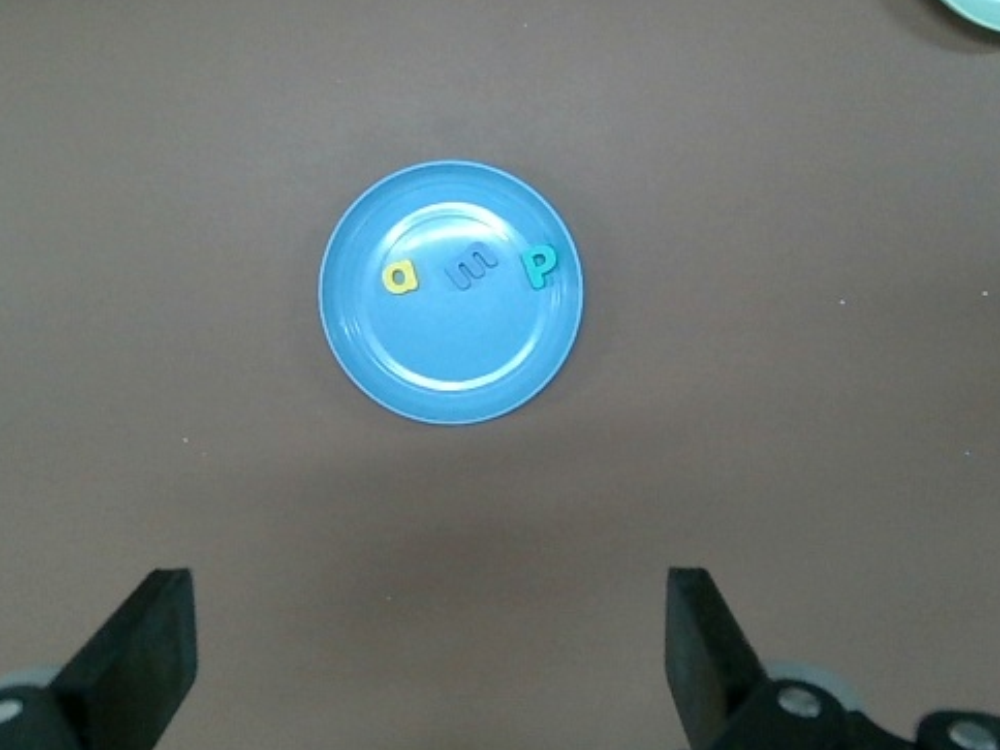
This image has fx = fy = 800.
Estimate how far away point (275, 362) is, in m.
0.620
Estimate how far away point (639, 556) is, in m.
0.630
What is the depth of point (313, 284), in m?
0.619
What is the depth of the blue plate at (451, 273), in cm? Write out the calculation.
Physical span: about 19.8 cm
Edges: (452, 162), (452, 424)
Span in the image = 424 - 162 = 262 px
Depth = focal length * physical span / span in the image = 800 * 19.8 / 262 = 60.5 cm
